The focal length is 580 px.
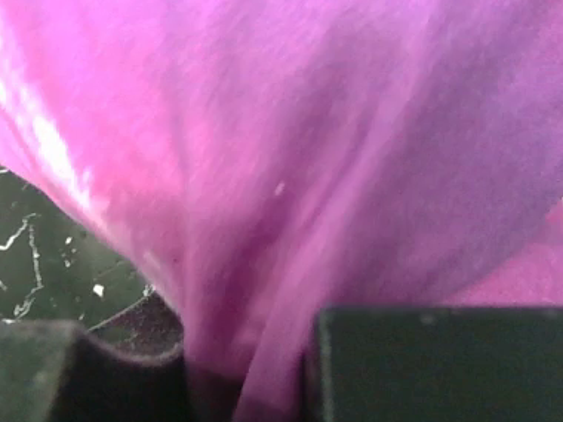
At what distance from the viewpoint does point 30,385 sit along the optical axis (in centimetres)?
3.4

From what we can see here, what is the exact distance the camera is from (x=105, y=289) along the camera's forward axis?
328mm

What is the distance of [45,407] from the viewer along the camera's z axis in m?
0.04

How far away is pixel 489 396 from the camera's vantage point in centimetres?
3.3

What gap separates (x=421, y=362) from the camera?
0.113ft

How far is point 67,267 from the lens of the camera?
0.34m

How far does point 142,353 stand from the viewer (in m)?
0.04
